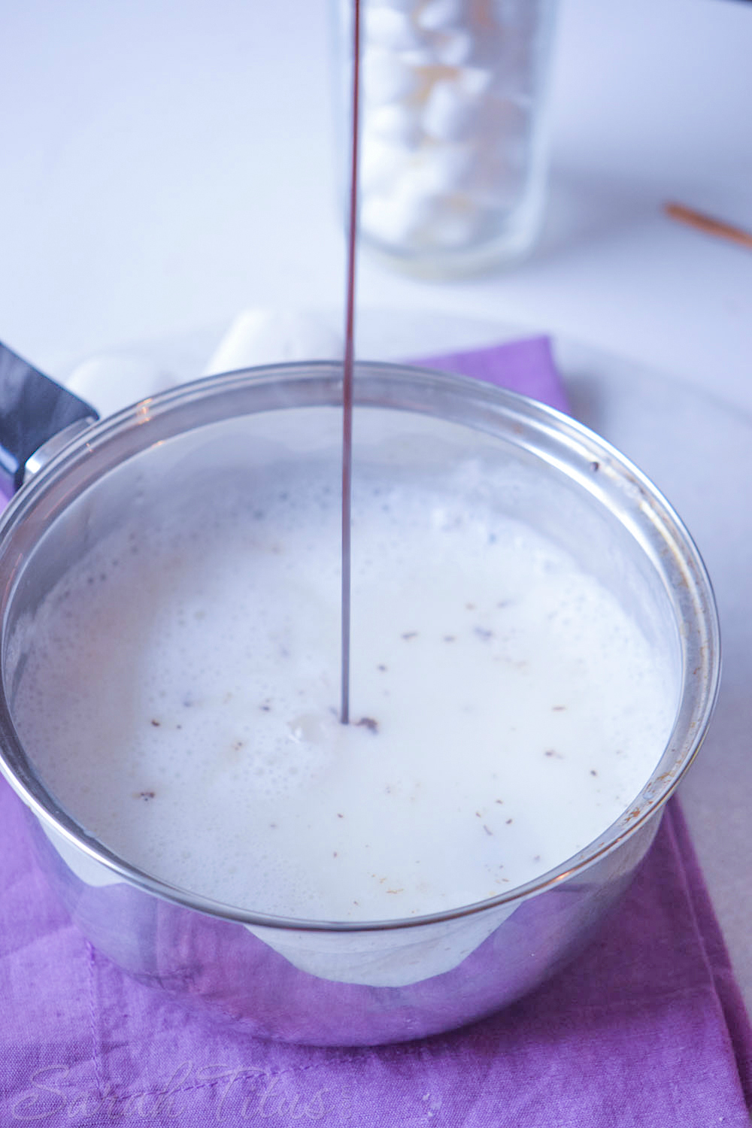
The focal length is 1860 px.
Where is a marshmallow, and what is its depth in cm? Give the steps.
Location: (274, 340)
Endpoints: (214, 351), (338, 334)
Apparent size = sqrt((338 - 214)**2 + (351 - 334)**2) = 125 px
True size ~ 3.8 cm
Depth = focal length * true size / apparent size = 1860 * 3.8 / 125 = 56.5 cm
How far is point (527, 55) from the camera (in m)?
0.59
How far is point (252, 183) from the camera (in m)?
0.71
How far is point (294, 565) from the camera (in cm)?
54.6
